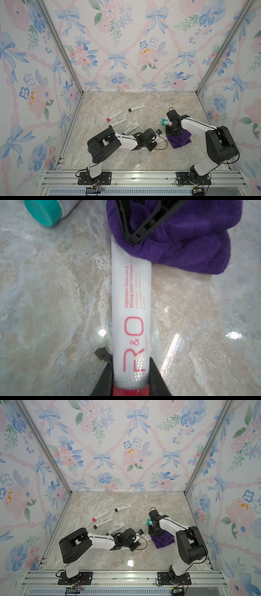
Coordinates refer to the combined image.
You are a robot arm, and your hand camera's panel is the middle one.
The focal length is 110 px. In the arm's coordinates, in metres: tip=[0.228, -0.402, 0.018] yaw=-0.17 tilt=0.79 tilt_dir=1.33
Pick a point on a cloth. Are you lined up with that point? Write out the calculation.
Cloth: at (188, 242)
Going straight down, the gripper lands at: (131, 360)
Gap right in the picture ≈ 0.065 m
Gap up in the picture ≈ 0.114 m
Picture right, in the arm's axes = (cos(yaw), sin(yaw)) = (cos(-0.17), sin(-0.17)) = (0.986, -0.169)
Picture up, in the arm's axes = (-sin(yaw), cos(yaw)) = (0.169, 0.986)
Move = gap right · picture right + gap up · picture up = 0.065 · (0.986, -0.169) + 0.114 · (0.169, 0.986) = (0.083, 0.101) m
New position = tip + move = (0.228, -0.402) + (0.083, 0.101) = (0.311, -0.301) m
Length of the move = √(0.083² + 0.101²) = 0.131 m
Lined up (within 0.02 m)? 0.131 ≥ 0.02, so no
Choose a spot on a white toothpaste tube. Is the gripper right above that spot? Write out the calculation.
White toothpaste tube: at (131, 301)
Going straight down, the gripper lands at: (131, 360)
Gap right in the picture ≈ -0.003 m
Gap up in the picture ≈ 0.044 m
Picture right, in the arm's axes = (cos(yaw), sin(yaw)) = (cos(-0.17), sin(-0.17)) = (0.986, -0.169)
Picture up, in the arm's axes = (-sin(yaw), cos(yaw)) = (0.169, 0.986)
Move = gap right · picture right + gap up · picture up = -0.003 · (0.986, -0.169) + 0.044 · (0.169, 0.986) = (0.004, 0.044) m
New position = tip + move = (0.228, -0.402) + (0.004, 0.044) = (0.232, -0.358) m
Length of the move = √(0.004² + 0.044²) = 0.044 m
Lined up (within 0.02 m)? 0.044 ≥ 0.02, so no
